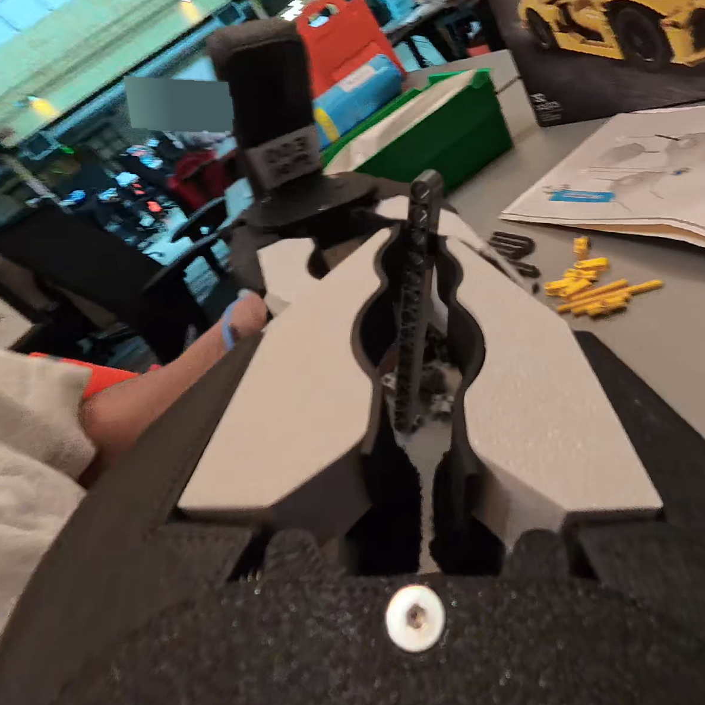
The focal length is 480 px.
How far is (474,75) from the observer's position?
0.543 meters

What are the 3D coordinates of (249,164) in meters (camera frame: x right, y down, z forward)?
(-0.053, -0.103, 0.254)

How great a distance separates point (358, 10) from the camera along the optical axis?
1.283 m

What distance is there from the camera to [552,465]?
2.70 inches

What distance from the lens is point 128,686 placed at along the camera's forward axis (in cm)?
5.3

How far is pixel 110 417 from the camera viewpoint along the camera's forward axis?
433 millimetres

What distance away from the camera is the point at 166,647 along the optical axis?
0.055 meters

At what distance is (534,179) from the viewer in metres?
0.484

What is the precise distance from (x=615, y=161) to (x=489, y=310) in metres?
0.425

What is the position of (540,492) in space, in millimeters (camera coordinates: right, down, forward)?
(26, 18, 66)

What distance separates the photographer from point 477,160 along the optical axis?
578 mm

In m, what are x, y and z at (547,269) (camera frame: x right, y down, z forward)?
(0.163, -0.071, 0.369)

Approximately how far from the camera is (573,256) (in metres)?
0.360
